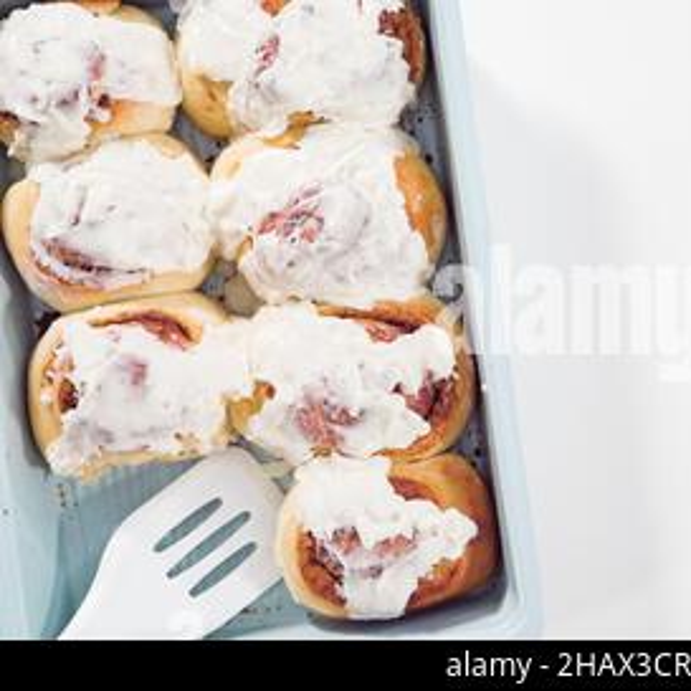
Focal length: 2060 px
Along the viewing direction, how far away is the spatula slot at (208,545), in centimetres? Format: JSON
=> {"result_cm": 88.6}
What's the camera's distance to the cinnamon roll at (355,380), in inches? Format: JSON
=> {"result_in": 32.5}
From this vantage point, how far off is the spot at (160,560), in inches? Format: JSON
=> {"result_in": 33.9}
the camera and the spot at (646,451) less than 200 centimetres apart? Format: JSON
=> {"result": true}
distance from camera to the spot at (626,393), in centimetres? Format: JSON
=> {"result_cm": 92.4}
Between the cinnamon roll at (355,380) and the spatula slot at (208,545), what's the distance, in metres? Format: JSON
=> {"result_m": 0.117}
